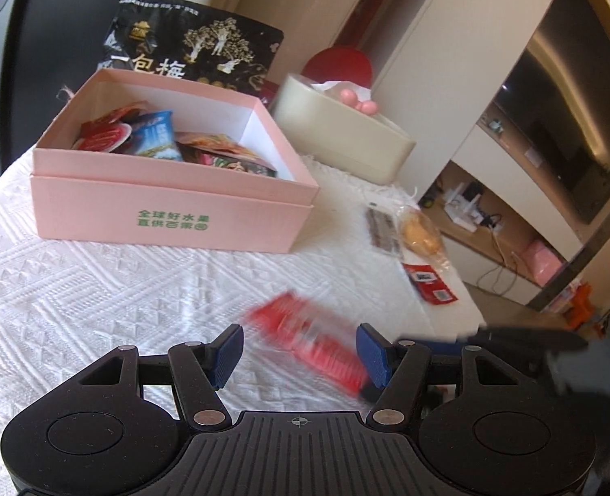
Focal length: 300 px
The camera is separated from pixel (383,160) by 46.4 cm.
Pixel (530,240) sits 189.3 cm from the camera.
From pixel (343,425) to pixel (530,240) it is 254.1 cm.
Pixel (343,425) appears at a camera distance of 5.4 cm.
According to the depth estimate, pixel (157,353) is 14.4 cm from the camera.
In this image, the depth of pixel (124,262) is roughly 17.3 cm.
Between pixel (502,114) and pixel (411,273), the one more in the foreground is pixel (411,273).
